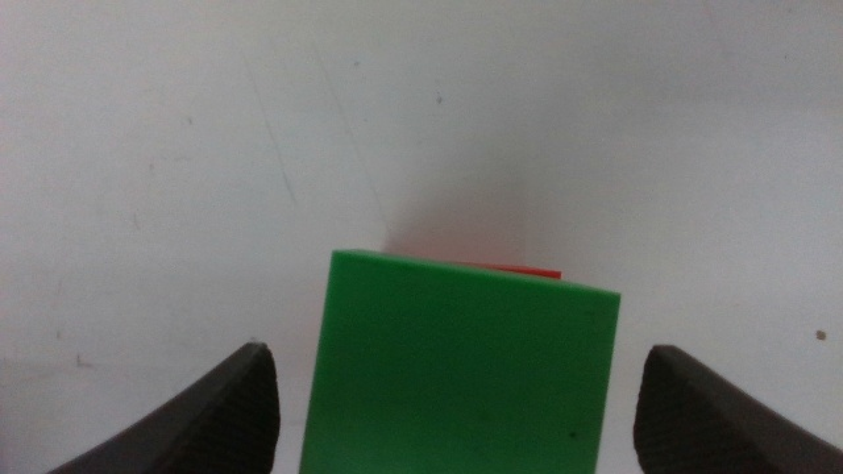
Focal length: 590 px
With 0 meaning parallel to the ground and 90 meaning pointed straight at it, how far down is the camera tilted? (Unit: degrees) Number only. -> 86
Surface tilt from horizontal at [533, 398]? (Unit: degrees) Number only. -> 4
